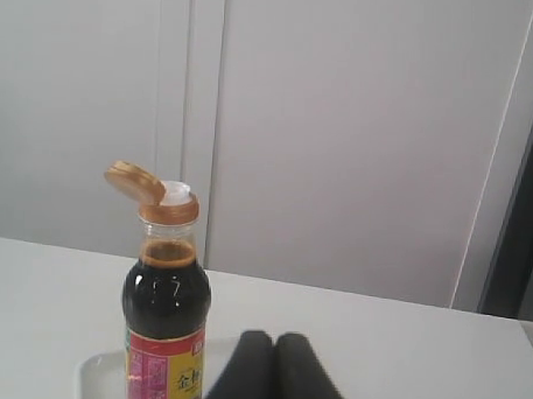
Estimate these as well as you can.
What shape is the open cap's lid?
Round and flat
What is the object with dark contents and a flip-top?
A sauce bottle
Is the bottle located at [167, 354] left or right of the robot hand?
left
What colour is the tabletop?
The tabletop is white.
